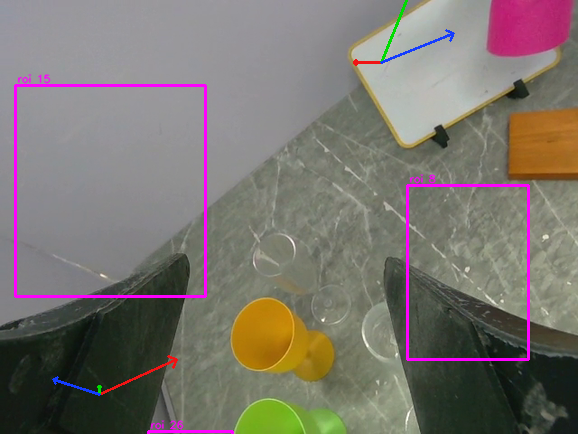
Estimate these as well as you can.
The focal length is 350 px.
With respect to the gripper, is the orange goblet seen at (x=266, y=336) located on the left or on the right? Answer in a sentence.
In the photo, the orange goblet seen at (x=266, y=336) is found to the left of the gripper.

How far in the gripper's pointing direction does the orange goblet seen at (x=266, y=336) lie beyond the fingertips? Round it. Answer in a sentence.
Along the tool axis, the orange goblet seen at (x=266, y=336) sits beyond the tool tip by 4 inches.

